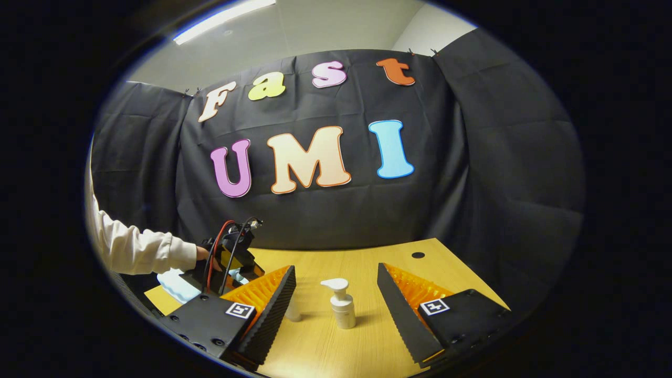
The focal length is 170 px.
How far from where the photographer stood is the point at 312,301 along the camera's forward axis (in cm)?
43.2

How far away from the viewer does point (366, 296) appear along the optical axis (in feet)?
1.407

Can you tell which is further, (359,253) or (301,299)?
(359,253)

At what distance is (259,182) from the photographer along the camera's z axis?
2.558 ft

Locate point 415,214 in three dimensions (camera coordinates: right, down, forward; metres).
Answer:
(0.395, 0.115, 0.755)

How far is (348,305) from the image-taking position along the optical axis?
0.271m

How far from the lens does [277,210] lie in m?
0.790

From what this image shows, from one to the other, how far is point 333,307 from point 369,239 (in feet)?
1.764

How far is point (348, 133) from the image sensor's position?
31.22 inches

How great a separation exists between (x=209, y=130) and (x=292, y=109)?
0.572 metres

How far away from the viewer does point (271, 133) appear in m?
0.792

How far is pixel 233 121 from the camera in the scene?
0.793 metres

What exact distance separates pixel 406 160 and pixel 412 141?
0.403 feet

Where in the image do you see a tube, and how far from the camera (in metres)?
[293, 312], 0.328 metres

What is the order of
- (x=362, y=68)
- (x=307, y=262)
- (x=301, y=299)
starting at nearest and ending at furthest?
(x=301, y=299) → (x=307, y=262) → (x=362, y=68)

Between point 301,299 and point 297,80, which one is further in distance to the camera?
point 297,80

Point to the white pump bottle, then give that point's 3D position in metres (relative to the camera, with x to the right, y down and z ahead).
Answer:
(340, 304), at (0.010, 0.255, 0.269)

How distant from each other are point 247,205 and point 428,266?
0.903 metres

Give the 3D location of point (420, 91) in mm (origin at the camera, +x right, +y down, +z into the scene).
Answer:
(506, -699, 724)
